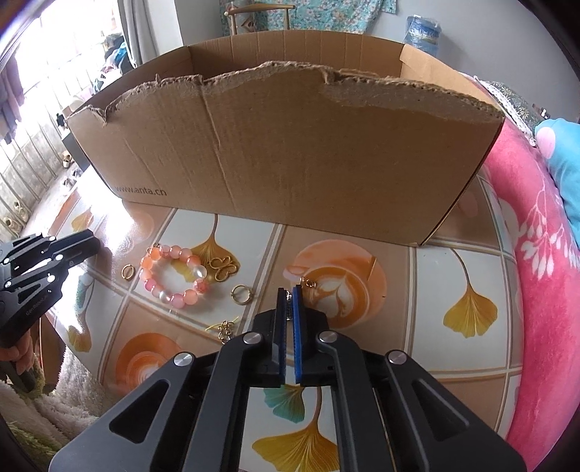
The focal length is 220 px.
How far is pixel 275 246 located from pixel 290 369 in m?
0.08

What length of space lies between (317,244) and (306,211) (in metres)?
0.03

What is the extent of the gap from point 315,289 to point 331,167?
0.07 metres

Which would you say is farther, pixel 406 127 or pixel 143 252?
pixel 143 252

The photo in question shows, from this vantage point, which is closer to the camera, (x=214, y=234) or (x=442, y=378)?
(x=442, y=378)

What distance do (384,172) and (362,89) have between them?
0.04 m

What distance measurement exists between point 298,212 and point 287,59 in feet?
0.75

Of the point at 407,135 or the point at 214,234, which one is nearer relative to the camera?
the point at 407,135

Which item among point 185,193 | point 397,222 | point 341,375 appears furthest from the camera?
point 185,193

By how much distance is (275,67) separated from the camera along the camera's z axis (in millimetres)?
67

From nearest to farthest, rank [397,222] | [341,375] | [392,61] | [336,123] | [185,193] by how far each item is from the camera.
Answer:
[341,375] < [336,123] < [397,222] < [185,193] < [392,61]

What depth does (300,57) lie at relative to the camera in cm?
21.5

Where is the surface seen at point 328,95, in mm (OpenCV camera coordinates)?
(16, -57, 74)

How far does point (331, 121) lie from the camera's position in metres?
0.08

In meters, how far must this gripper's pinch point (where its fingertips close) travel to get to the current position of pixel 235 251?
0.05

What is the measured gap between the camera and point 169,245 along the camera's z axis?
0.16 m

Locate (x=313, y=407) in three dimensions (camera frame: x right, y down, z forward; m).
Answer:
(0.014, 0.092, 0.098)

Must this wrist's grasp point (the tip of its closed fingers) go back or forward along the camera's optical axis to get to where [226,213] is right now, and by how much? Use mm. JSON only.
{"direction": "forward", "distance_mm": 39}

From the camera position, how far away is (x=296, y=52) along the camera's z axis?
209mm

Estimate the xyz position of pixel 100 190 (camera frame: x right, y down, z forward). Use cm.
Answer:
(-24.6, -6.5, 21.1)

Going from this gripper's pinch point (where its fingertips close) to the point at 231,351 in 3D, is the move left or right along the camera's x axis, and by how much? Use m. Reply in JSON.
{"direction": "left", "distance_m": 0.021}

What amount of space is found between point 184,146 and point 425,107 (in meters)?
0.13

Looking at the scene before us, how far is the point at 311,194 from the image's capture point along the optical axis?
0.13m

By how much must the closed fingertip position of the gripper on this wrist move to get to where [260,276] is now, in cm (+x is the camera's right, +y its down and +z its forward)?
(-1.9, -1.3, 1.4)

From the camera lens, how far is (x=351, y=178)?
4.33 inches

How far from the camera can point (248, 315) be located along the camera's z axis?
0.13 meters

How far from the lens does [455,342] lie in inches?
4.14
